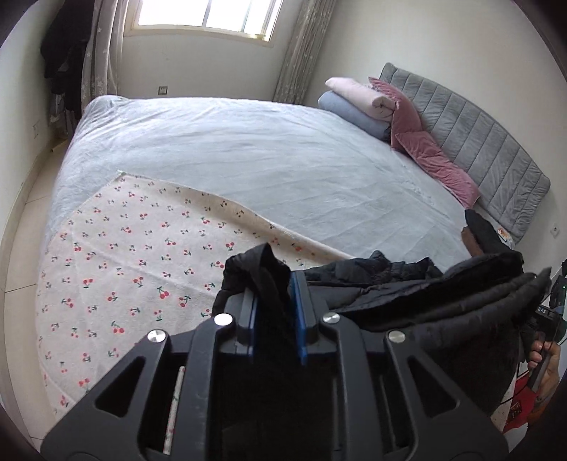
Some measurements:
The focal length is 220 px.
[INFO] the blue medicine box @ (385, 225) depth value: Not in view
[INFO] wide bed (x, y): (247, 149)
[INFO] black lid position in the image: Not in the image
[INFO] cherry-print blanket pixel: (124, 266)
